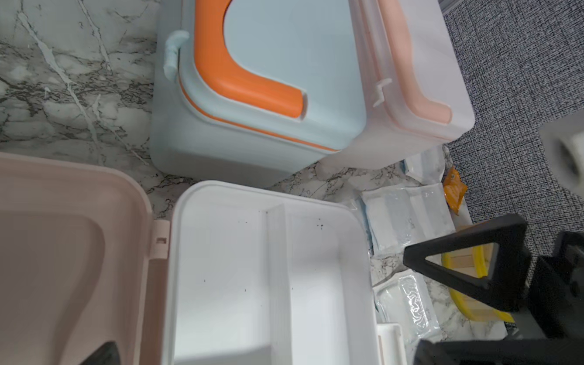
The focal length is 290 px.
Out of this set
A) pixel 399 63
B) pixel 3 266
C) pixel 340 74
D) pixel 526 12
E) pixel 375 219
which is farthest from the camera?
pixel 526 12

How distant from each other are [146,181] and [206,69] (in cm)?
14.7

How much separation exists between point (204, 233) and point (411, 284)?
1.249ft

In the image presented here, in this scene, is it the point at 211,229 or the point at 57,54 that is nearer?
the point at 211,229

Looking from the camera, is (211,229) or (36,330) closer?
(36,330)

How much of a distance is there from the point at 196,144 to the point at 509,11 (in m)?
0.780

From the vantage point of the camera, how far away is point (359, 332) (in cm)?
22.8

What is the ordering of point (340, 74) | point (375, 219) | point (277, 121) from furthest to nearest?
point (375, 219)
point (340, 74)
point (277, 121)

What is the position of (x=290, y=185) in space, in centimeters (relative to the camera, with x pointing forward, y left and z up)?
(37.9, 0.5, -0.4)

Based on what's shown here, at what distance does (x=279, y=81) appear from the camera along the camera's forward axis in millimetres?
198

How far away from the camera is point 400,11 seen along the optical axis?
1.136ft

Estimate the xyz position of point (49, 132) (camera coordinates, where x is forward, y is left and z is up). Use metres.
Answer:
(0.229, 0.208, 0.040)

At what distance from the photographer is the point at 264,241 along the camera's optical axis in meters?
0.208

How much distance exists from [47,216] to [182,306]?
0.281 ft

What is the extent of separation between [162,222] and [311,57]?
0.510ft

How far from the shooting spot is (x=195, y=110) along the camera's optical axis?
0.604ft

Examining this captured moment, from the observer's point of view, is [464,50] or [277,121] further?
[464,50]

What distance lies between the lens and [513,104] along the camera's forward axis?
0.691 meters

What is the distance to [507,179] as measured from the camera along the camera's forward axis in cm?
70.0

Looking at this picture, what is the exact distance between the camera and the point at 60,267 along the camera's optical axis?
0.140 metres

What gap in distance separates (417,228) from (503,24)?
512 millimetres

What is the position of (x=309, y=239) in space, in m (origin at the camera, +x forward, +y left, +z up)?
(0.232, -0.012, -0.043)

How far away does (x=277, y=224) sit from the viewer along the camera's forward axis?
208 mm
